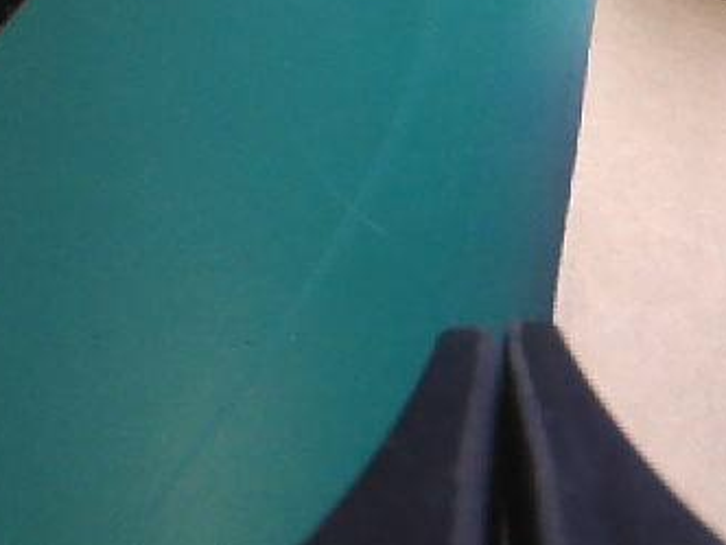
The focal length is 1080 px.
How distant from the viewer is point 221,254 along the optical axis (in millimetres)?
377

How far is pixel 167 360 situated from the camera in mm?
347

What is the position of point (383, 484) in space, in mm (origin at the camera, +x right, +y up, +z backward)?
(2, -16, -88)

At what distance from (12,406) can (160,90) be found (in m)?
0.158

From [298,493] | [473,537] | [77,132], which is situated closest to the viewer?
[473,537]

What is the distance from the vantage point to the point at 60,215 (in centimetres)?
40.1

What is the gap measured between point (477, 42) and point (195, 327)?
0.596 ft

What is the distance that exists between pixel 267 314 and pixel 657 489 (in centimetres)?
27.6

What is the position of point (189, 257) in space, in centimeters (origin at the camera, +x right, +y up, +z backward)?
(-5.8, 0.6, -37.8)

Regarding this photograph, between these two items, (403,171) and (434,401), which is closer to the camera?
(434,401)

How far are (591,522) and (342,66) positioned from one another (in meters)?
0.385

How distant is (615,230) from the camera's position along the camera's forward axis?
347mm

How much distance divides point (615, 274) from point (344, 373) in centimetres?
8.9

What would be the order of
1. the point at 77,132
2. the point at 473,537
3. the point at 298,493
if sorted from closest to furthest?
the point at 473,537 < the point at 298,493 < the point at 77,132

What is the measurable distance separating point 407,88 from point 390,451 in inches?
13.98

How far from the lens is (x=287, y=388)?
1.095 feet

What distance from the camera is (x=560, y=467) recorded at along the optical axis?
0.287ft

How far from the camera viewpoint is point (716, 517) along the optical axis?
0.928ft

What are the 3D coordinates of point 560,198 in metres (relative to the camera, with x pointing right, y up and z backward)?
(0.070, 0.026, -0.379)

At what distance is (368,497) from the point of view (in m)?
0.086

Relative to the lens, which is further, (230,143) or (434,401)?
(230,143)

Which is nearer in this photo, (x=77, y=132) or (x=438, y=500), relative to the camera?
(x=438, y=500)

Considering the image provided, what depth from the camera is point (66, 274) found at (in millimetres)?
378
